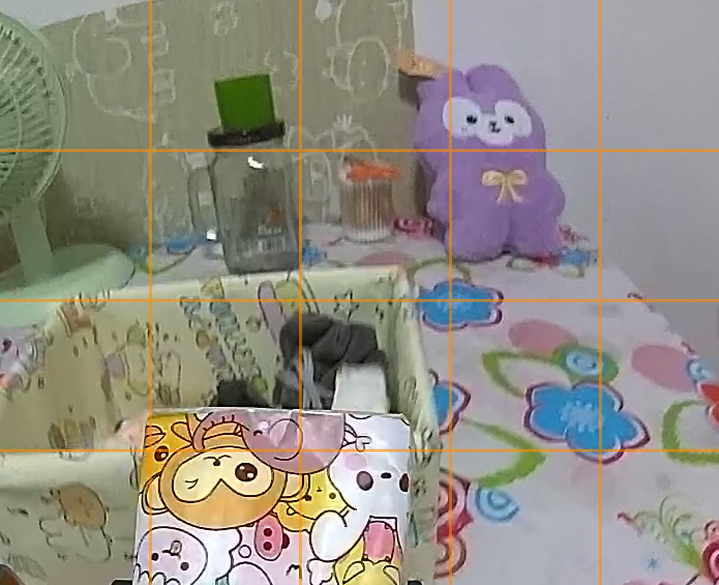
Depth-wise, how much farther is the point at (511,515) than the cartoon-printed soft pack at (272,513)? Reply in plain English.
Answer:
I'd say 0.203 m.
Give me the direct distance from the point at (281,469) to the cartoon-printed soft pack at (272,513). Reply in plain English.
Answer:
They're about 0.008 m apart.
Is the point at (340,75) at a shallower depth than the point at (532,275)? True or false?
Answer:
False
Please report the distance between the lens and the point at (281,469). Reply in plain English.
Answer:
Its depth is about 0.106 m.
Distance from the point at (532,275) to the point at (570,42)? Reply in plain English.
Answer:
Just about 0.308 m.
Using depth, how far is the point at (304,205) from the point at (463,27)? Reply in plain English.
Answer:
About 0.276 m apart.
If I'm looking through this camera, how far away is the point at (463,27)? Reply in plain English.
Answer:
Looks like 0.661 m.
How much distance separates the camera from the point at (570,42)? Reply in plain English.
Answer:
It's roughly 0.673 m from the lens.
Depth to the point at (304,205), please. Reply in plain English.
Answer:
Close to 0.727 m.
